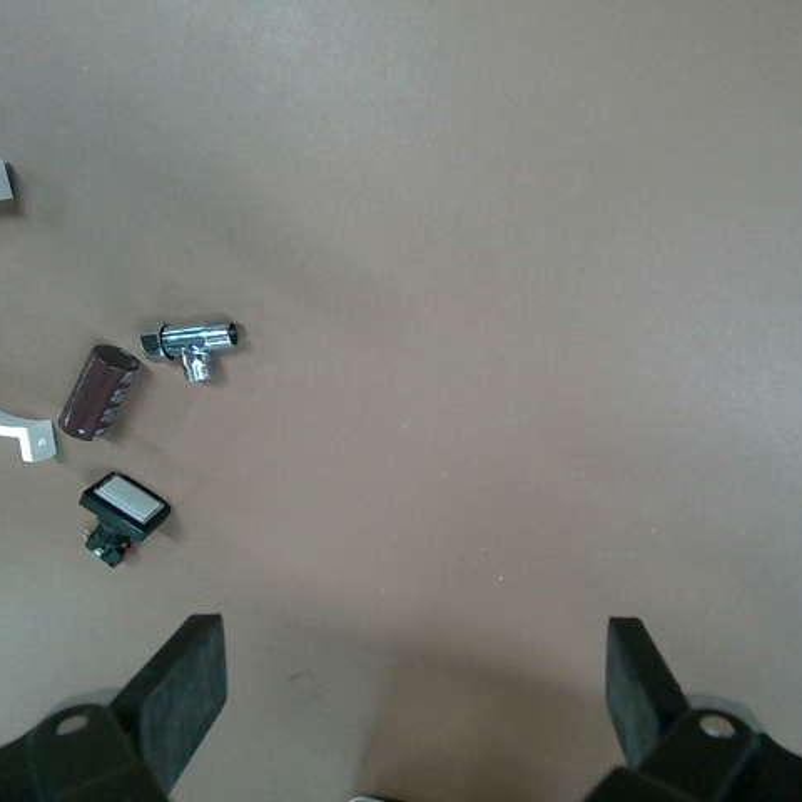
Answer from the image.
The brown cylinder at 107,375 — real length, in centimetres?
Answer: 6.6 cm
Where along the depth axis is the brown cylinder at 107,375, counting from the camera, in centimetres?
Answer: 42.2 cm
